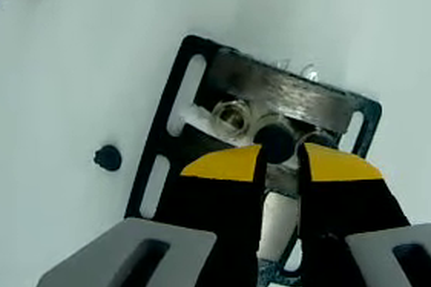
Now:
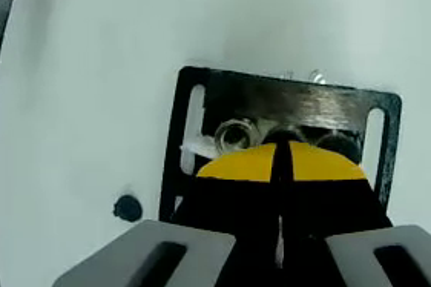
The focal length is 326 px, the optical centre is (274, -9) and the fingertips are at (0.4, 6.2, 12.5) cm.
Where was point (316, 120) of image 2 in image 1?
[304, 115]
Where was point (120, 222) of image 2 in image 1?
[99, 169]
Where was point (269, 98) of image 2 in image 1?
[265, 87]
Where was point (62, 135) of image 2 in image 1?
[54, 77]
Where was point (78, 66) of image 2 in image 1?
[82, 13]
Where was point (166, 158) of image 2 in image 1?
[154, 119]
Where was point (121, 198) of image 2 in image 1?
[103, 147]
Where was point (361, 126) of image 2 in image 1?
[343, 127]
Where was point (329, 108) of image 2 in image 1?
[317, 105]
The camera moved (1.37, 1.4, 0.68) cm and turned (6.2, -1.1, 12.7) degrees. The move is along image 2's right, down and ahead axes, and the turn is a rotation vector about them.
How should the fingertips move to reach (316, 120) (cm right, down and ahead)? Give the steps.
In image 1: (304, 115)
Lens distortion: small
Corrected for the turn = (304, 115) rotated by (-6.2, 1.1, -12.7) degrees = (344, 146)
Parallax in x = 344 - 316 = 28 px
Pixels from centre = 344 - 274 = 70 px
Depth = (focal length × move right - pixels from centre × move ahead) / parallax = (326 × 1.37 - 70 × 0.68) / 28 = (446.62 - 47.6) / 28 = 399.02 / 28 = 14.3 cm
Right of the camera ≈ 2.0 cm
Down from the camera ≈ 6.0 cm
Offset = (right, down, depth) - fingertips = (2.0, 6.0, 14.3) - (0.4, 6.2, 12.5) = (1.6, -0.2, 1.8) cm
Between the fingers? no
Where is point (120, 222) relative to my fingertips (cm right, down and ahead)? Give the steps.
In image 1: (99, 169)
Lens distortion: too large to triangulate
Depth by eye ≈ 16.3 cm
Right of the camera ≈ -10.6 cm
Down from the camera ≈ 15.8 cm
Offset = (right, down, depth) - fingertips = (-10.6, 15.8, 16.3) - (0.4, 6.2, 12.5) = (-11.0, 9.6, 3.8) cm
Between the fingers? no
